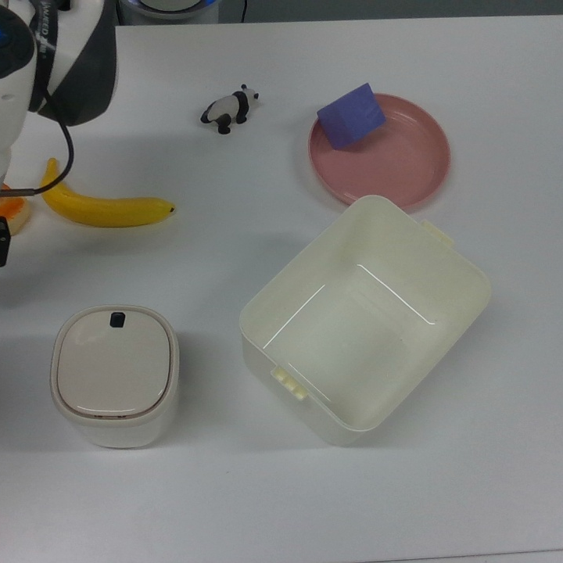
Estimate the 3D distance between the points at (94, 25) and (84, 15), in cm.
1.2
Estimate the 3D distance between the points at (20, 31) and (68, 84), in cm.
8.9
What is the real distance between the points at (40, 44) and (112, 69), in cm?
6.9
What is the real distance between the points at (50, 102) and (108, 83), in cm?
5.6
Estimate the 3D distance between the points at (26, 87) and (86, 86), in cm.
9.3
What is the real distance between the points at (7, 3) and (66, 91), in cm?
8.7
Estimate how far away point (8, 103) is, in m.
0.544
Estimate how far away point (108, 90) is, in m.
0.654
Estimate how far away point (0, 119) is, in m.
0.552
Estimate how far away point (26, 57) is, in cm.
54.0
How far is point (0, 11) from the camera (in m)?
0.544
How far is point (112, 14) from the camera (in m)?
0.649
